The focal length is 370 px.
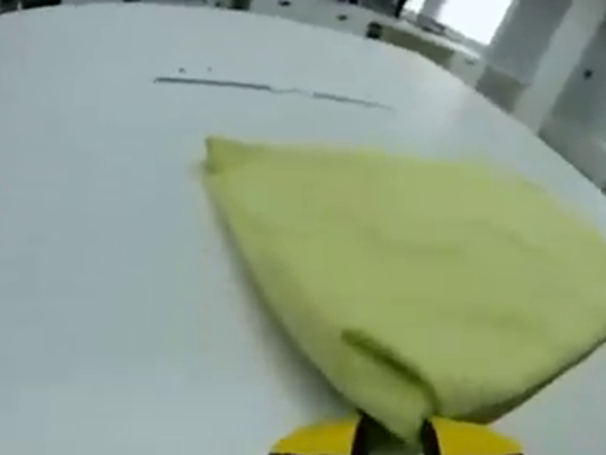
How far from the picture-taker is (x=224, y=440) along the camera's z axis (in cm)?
10.9

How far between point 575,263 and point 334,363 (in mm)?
248

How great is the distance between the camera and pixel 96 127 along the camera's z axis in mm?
243

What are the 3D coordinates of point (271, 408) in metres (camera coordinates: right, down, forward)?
(-0.014, 0.064, 0.122)

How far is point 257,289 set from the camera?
0.166 meters

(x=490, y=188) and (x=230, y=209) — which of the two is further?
(x=490, y=188)

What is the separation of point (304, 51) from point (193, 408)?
23.05 inches

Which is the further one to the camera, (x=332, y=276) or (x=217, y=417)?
(x=332, y=276)

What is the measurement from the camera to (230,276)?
168 mm

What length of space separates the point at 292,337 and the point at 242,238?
5.7 centimetres

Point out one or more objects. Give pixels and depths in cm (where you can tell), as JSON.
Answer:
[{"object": "round white table", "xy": [14, 257]}, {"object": "yellow garment", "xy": [422, 273], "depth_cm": 18.5}]

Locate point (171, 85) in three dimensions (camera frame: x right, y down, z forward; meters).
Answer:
(-0.136, -0.138, 0.331)

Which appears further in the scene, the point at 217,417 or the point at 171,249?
the point at 171,249

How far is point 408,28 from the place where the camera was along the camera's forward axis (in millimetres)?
2509

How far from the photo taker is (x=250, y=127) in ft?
0.966

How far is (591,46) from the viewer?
3.382 meters

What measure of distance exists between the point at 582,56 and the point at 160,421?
198.47 inches

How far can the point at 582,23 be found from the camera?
9.495 ft
